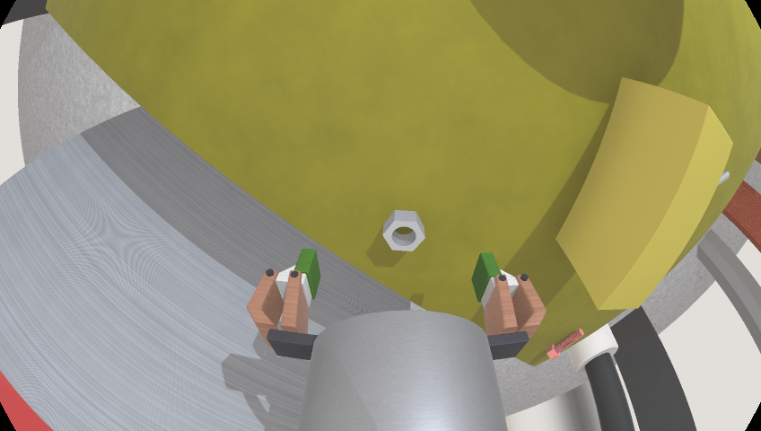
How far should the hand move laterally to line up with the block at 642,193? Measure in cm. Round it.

Roughly 14cm right for the block at 642,193.

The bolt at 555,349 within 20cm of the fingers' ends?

no

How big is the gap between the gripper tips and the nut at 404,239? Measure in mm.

approx 33mm

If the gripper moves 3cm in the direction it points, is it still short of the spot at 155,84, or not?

yes

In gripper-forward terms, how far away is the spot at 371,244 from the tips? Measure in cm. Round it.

I'd say 4cm.

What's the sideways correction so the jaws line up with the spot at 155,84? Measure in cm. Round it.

19cm left to line up with the spot at 155,84.

